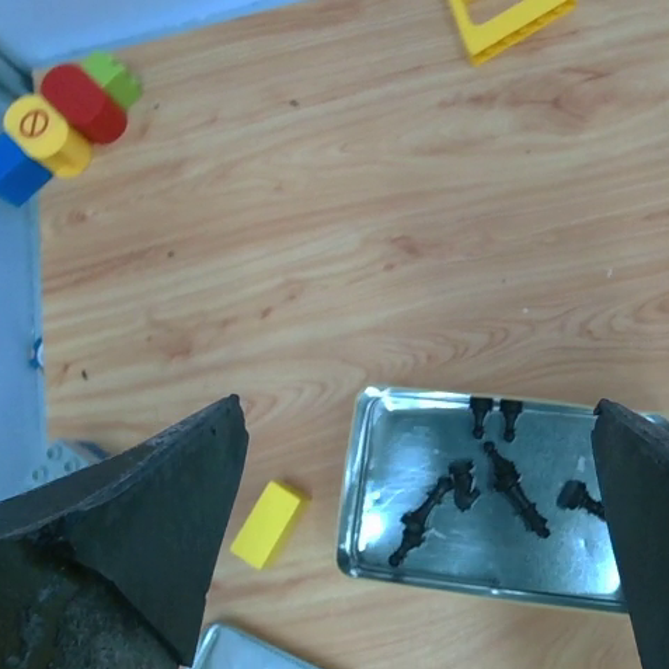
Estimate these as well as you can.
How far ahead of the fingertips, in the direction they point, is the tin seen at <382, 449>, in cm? 11.9 centimeters forward.
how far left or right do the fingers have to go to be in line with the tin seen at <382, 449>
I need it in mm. I'd say 27 millimeters to the left.
